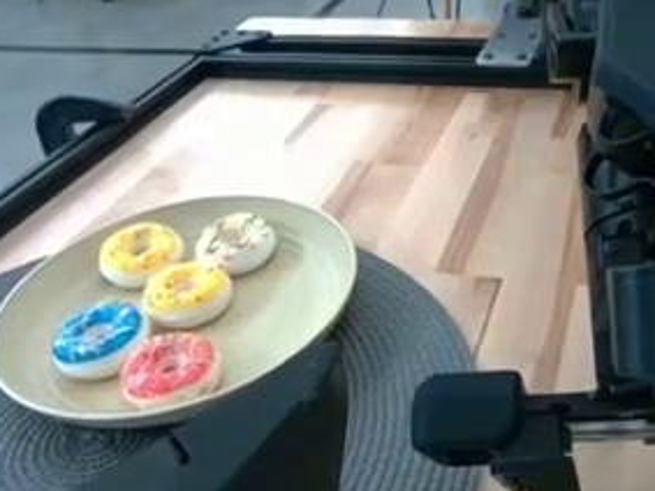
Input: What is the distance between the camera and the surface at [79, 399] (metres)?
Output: That's 0.409 metres.
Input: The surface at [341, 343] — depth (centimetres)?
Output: Roughly 41.5 centimetres from the viewpoint.
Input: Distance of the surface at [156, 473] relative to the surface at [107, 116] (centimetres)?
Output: approx 68.3 centimetres
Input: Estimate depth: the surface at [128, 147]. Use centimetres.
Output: 68.9 centimetres from the camera.
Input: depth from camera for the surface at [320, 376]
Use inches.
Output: The camera is 3.7 inches from the surface at [320, 376].
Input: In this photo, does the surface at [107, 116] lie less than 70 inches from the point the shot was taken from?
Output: yep
